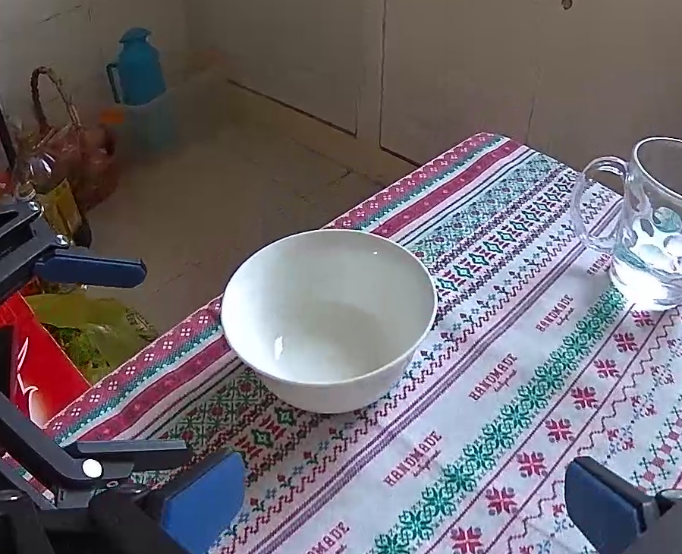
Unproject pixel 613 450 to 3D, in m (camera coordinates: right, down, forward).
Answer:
(0.147, 0.093, 0.271)

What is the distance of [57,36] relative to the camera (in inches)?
53.48

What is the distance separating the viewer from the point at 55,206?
1.090 m

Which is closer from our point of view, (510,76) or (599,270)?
(599,270)

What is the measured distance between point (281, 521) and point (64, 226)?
1.061 meters

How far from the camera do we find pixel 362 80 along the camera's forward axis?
126.3cm

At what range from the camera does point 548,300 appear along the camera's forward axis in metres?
0.354

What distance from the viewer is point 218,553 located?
24.3 cm

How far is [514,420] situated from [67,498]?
0.226 meters

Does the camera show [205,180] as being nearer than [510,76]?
No

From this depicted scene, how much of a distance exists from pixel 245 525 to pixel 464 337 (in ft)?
0.551

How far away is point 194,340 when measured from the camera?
34.6cm

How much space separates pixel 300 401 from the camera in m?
0.271

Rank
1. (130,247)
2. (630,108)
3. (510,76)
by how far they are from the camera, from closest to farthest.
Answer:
(630,108), (510,76), (130,247)

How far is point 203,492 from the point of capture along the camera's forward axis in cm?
11.9

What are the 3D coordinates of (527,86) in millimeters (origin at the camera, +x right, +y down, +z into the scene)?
(333, -357, 962)

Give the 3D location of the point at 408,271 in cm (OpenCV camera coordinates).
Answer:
(3.7, -0.3, 30.8)

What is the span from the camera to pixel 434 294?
286mm

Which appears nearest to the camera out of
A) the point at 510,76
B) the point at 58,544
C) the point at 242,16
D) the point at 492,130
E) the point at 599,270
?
the point at 58,544

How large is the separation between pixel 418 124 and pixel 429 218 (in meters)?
0.854

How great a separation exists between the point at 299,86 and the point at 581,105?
0.780 m

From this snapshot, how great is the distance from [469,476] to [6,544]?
0.772 feet

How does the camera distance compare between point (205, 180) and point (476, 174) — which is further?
point (205, 180)
